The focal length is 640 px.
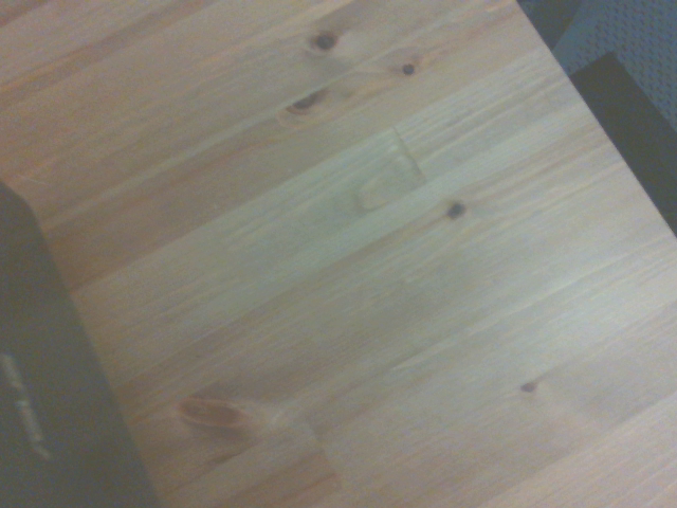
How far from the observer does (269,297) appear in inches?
15.80

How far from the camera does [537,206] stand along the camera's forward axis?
1.338ft

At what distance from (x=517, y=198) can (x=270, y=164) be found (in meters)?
0.161

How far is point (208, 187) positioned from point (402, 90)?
0.143 metres

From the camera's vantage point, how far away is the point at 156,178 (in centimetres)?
41.8

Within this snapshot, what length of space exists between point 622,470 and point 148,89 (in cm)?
38.0

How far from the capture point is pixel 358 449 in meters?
0.383

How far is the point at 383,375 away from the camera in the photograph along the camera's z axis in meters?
0.391

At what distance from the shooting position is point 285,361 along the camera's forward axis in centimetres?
39.4

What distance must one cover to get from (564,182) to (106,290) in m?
0.298

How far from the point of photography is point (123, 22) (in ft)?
1.442

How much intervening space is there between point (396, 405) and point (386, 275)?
80 millimetres

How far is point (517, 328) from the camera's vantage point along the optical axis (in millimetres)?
394

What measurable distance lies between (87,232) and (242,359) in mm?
130

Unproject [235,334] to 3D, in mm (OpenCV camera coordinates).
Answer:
(-62, 46, 397)

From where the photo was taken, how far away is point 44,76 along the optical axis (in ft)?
1.422

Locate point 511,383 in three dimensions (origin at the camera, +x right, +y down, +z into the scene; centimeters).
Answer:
(10.6, 7.4, 38.8)

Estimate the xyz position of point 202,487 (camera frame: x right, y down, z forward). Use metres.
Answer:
(-0.078, 0.134, 0.381)
